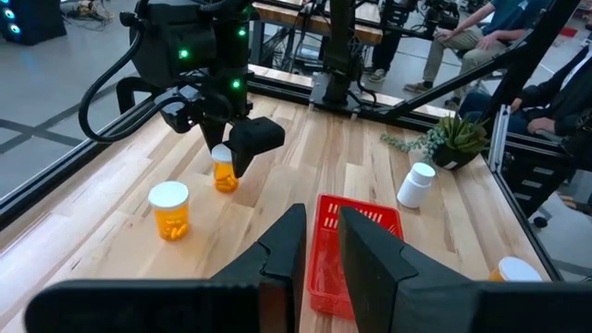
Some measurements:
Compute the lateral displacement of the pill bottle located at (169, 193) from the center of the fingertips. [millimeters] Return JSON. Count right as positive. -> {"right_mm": -164}
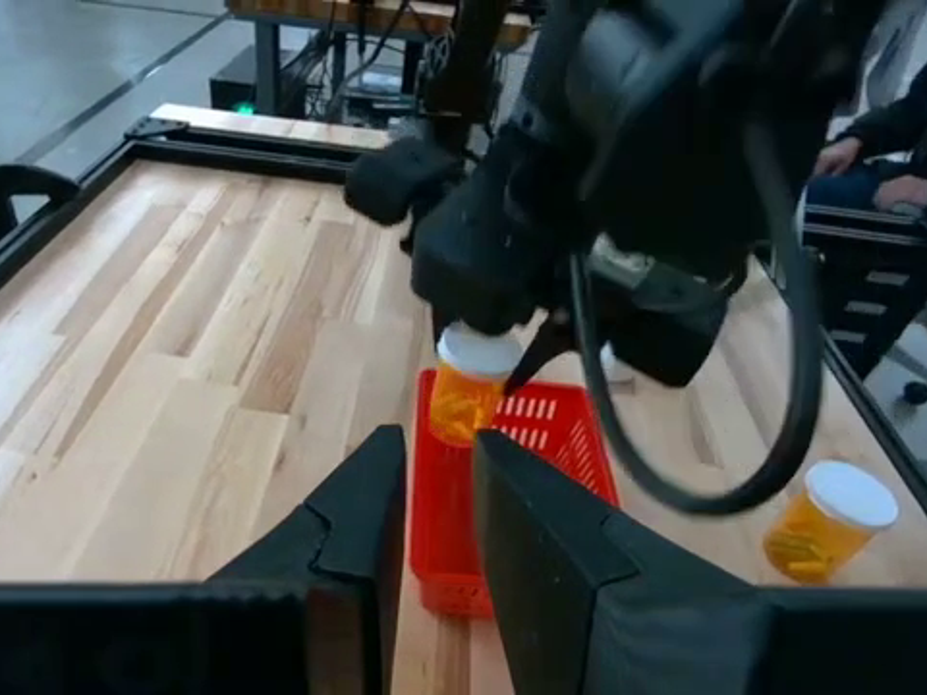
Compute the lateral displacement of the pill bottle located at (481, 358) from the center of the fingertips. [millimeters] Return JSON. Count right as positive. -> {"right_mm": 40}
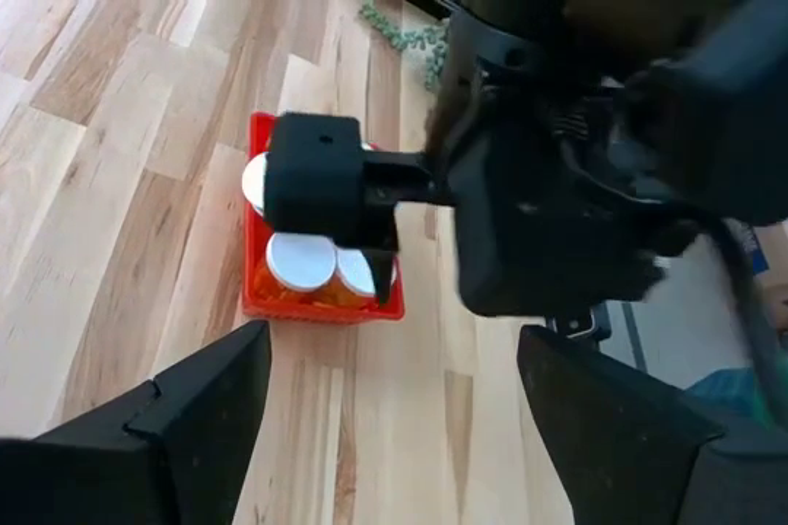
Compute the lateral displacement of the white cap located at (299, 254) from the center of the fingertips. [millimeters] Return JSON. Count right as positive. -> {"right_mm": -48}
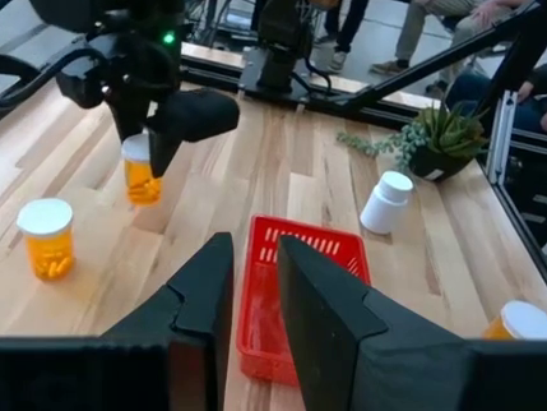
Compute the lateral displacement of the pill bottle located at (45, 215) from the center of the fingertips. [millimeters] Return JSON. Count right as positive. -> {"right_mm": -164}
